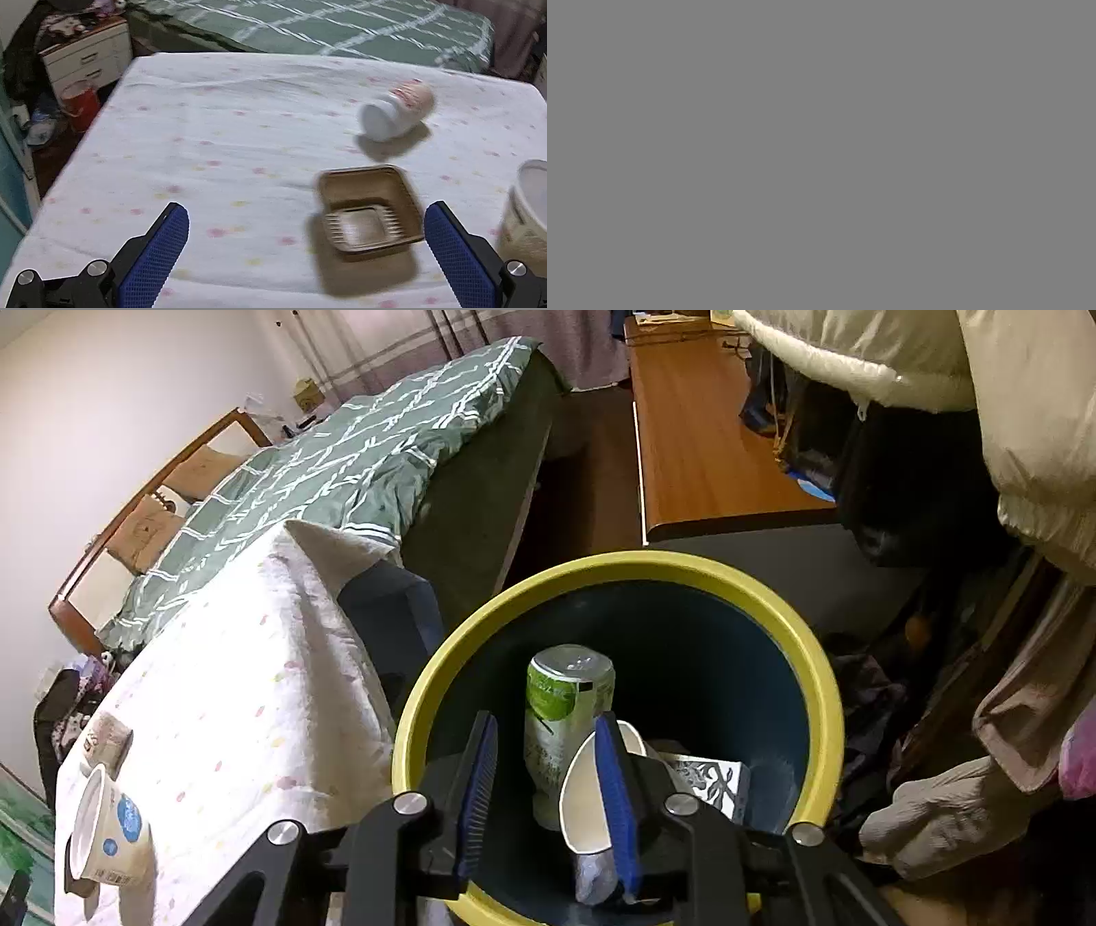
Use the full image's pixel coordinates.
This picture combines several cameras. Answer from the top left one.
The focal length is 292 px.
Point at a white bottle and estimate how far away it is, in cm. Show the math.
Pixel: (396, 109)
Edge pixels: (386, 92), (409, 132)
Size in the image = √((409 − 386)² + (132 − 92)²) = 46 px
True size ≈ 4.4 cm
Distance from the camera = focal length × true size / size in the image = 292 × 4.4 / 46 = 27.9 cm
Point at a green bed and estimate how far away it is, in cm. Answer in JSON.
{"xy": [306, 13], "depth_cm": 129.4}
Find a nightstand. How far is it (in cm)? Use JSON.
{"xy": [89, 57], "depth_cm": 134.0}
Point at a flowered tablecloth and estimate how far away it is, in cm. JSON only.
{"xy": [219, 155], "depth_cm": 25.3}
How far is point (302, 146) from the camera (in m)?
0.270
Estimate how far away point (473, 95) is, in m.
0.354
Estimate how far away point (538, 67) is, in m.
1.722
